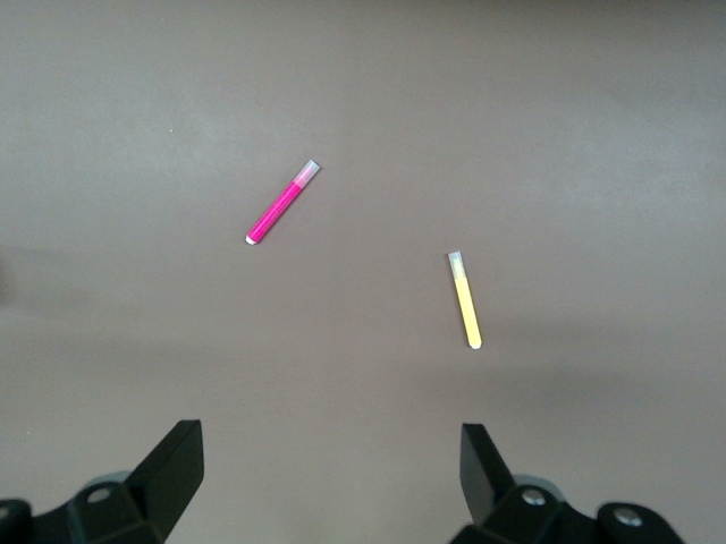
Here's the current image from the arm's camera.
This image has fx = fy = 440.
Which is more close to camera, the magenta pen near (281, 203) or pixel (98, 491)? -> pixel (98, 491)
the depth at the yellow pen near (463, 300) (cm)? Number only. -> 57.9
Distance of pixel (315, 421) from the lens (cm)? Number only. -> 60.7
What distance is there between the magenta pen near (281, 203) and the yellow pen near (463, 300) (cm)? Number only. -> 26.8
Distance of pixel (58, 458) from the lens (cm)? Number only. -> 61.6
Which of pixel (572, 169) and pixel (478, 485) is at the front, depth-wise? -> pixel (478, 485)
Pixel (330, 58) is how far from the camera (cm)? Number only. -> 54.5
